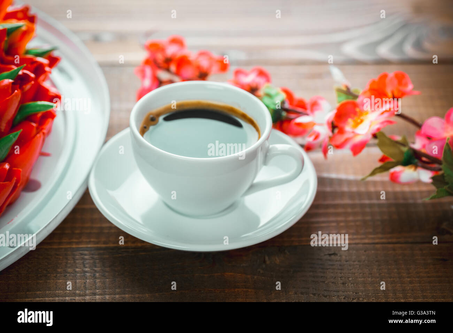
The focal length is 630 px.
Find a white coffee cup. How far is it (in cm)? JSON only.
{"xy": [207, 172], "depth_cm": 36.3}
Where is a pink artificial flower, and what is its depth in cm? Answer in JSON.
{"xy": [310, 121], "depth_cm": 43.6}
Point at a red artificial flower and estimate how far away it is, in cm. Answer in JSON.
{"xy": [357, 125], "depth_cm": 41.0}
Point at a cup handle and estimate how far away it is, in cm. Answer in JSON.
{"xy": [284, 177], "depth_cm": 39.6}
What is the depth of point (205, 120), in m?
0.42
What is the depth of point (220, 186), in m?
0.37
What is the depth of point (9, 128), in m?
0.37
